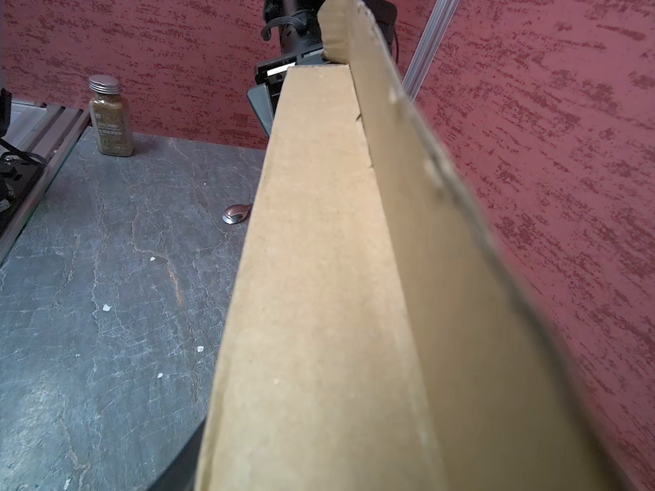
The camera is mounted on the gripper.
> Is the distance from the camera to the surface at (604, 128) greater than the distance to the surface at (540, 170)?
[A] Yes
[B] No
B
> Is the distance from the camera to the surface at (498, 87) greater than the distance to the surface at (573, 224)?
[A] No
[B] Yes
B
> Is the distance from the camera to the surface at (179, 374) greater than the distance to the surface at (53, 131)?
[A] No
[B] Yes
A
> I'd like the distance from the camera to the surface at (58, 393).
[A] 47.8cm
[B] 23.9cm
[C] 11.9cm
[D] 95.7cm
B
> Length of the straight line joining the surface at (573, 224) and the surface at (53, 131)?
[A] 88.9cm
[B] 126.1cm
A
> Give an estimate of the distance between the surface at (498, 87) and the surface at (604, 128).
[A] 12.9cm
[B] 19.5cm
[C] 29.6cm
B
